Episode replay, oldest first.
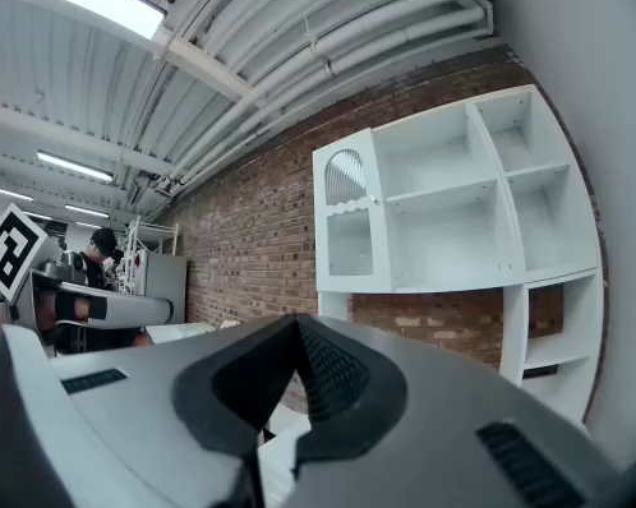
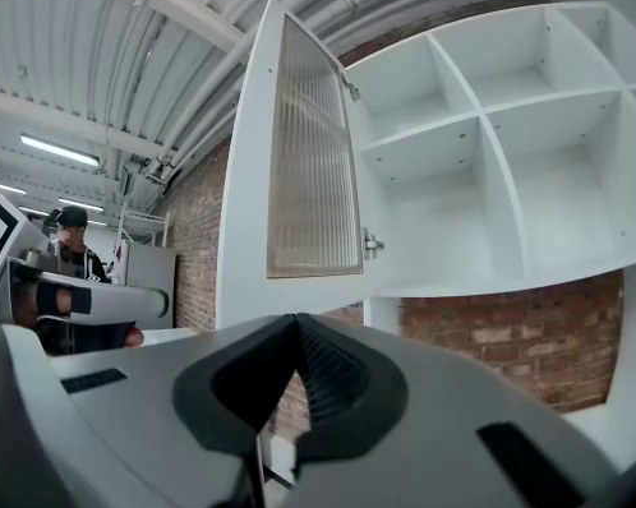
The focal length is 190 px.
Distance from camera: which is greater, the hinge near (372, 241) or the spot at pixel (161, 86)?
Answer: spot at pixel (161, 86)
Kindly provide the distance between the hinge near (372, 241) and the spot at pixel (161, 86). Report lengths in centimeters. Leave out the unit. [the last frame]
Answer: 221.7
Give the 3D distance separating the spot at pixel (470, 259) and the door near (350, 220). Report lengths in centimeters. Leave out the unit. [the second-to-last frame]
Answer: 51.5
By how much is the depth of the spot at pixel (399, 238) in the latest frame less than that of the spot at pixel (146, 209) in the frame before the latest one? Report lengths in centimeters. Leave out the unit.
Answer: 265.8
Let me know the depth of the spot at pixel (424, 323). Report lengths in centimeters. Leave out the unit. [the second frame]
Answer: 57.5
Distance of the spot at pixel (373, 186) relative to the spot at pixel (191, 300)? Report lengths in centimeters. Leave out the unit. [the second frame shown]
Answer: 173.4
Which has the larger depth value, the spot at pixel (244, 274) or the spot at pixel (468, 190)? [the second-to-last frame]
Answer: spot at pixel (244, 274)
